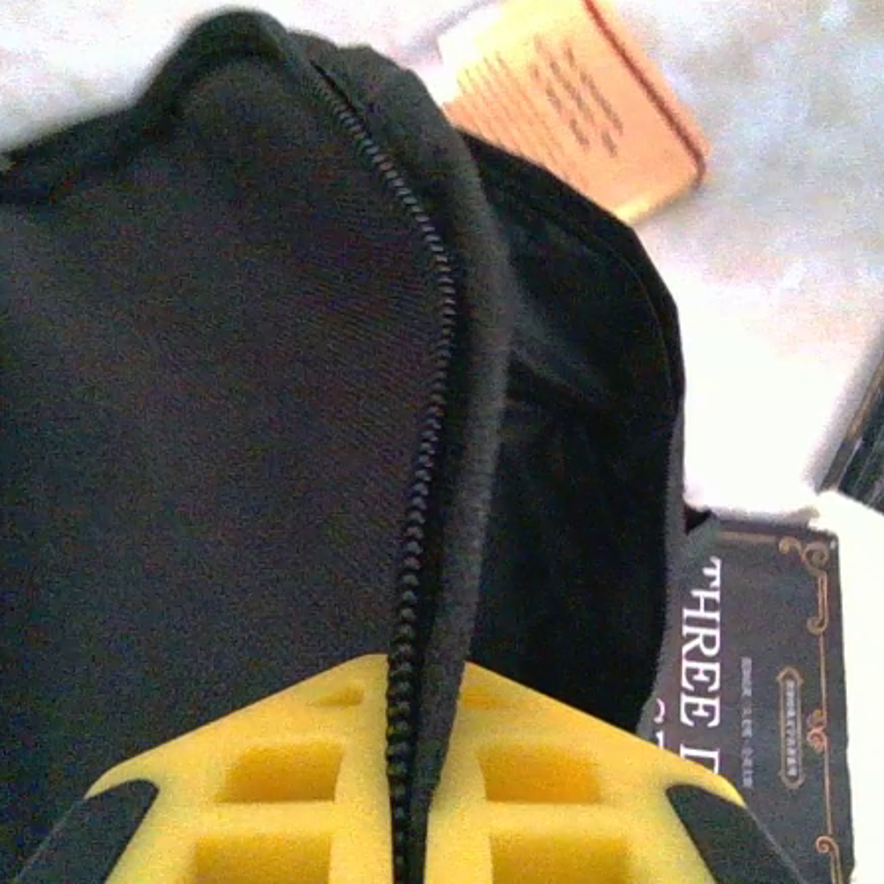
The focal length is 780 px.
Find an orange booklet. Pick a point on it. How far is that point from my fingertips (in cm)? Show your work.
Where the fingertips would meet: pixel (412, 699), depth ≈ 9.4 cm
Orange booklet: pixel (558, 84), depth ≈ 32.7 cm
Forward = object depth − fingertip depth = 32.7 − 9.4 = 23.3 cm
Right of the fingertips ≈ 6.4 cm
Down from the fingertips ≈ -17.4 cm
Distance = √(forward² + right² + down²) = √(23.3² + 6.4² + (-17.4)²) = 29.8 cm
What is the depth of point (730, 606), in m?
0.285
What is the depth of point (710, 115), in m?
0.342
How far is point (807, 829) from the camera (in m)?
0.260
